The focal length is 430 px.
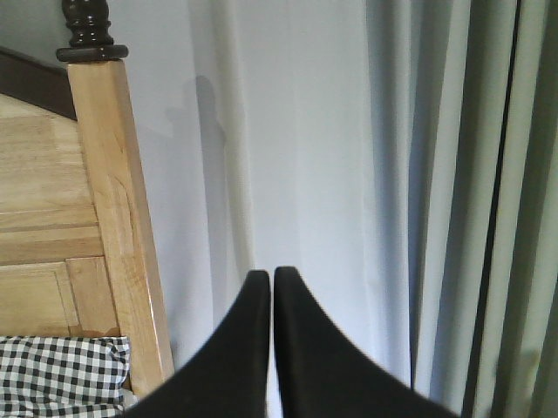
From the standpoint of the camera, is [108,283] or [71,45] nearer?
[71,45]

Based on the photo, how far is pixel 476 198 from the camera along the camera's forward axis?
87.0 cm

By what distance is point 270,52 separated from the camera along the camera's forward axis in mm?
719

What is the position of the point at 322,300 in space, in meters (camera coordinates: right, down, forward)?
(0.097, 0.208, 0.816)

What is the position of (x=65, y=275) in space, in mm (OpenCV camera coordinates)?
(-330, 137, 702)

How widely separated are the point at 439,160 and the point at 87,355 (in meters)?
0.715

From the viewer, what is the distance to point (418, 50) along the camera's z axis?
31.83 inches

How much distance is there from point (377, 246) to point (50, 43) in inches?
26.31

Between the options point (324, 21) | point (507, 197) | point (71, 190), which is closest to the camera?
point (71, 190)

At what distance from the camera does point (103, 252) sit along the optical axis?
68.7cm

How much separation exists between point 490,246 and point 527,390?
407 millimetres

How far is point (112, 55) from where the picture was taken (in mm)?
598

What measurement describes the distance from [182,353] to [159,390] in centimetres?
83.3

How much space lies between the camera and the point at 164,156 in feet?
2.585

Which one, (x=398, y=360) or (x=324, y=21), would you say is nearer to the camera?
(x=324, y=21)

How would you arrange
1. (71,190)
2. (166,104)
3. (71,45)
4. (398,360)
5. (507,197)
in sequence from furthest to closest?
(398,360) > (507,197) > (166,104) > (71,190) > (71,45)

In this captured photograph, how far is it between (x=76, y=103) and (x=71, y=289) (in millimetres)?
308

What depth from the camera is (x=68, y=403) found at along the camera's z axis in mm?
673

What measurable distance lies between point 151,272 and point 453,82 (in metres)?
0.626

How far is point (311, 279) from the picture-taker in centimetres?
81.1

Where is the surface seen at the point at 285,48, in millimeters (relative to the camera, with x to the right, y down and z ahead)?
(25, -238, 723)

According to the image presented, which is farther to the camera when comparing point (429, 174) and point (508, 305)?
point (508, 305)

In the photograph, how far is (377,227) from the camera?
2.574 ft
